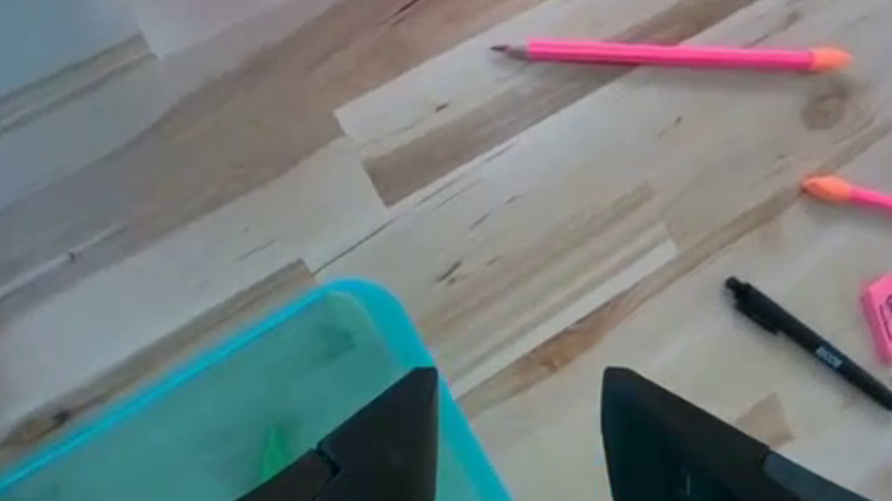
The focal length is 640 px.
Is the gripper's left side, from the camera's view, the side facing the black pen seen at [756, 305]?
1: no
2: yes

1

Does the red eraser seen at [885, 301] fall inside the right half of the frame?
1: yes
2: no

1

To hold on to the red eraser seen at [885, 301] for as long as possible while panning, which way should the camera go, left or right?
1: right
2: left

1

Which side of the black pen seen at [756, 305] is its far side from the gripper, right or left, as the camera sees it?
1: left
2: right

2

